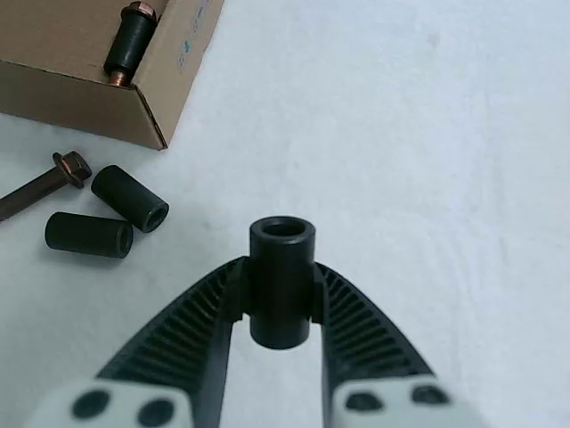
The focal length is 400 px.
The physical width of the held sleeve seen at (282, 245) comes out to 2.0 centimeters.
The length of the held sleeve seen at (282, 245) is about 4.3 centimeters.
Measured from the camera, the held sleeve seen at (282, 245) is 11.9 centimeters away.
